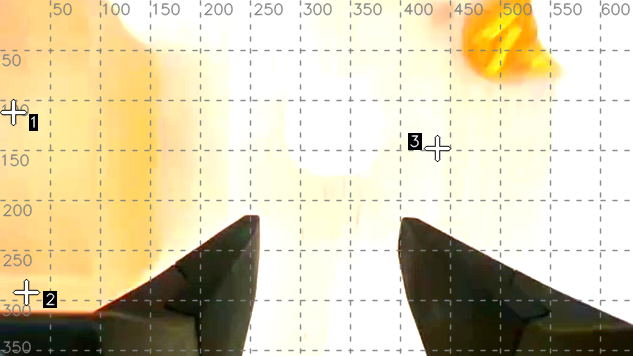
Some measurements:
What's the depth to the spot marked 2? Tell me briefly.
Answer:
Estimated at 183 mm.
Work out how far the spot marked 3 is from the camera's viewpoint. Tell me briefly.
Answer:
Looks like 182 mm.
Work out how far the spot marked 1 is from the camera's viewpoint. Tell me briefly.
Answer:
173 mm.
